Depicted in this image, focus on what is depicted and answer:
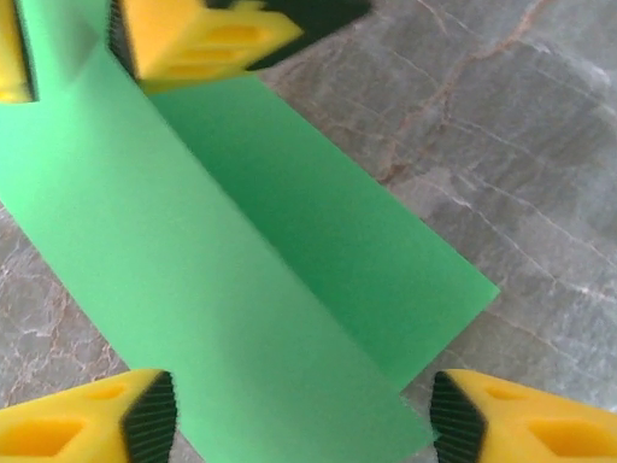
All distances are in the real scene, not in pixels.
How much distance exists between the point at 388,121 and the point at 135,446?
99 millimetres

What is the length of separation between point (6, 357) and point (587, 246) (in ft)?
0.618

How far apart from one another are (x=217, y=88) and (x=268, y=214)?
4.3 cm

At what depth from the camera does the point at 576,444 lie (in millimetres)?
73

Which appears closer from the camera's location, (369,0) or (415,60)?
(369,0)

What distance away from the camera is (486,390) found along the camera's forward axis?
0.267 ft

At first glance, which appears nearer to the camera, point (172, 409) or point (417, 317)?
point (172, 409)

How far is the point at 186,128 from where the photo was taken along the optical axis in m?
0.147

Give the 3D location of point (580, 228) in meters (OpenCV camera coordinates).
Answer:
(0.066, -0.001, 0.117)

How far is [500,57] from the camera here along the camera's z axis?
4.84 inches

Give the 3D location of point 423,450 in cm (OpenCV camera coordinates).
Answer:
(3.0, 5.7, 12.6)

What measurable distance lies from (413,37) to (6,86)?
0.100m

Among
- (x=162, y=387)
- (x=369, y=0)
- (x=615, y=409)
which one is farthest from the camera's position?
(x=615, y=409)

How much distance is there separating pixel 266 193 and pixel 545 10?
0.289ft

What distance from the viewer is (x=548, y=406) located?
0.246 feet

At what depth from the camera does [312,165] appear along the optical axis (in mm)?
136

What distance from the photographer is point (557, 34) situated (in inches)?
4.70

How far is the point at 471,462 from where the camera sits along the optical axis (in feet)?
0.257

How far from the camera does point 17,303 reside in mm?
167

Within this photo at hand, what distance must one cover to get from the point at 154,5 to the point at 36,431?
70 millimetres

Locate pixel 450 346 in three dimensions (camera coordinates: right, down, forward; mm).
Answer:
(37, 30, 125)

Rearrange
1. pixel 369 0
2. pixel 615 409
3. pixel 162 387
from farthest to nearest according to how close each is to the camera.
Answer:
pixel 615 409 > pixel 162 387 > pixel 369 0

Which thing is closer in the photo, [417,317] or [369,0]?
[369,0]
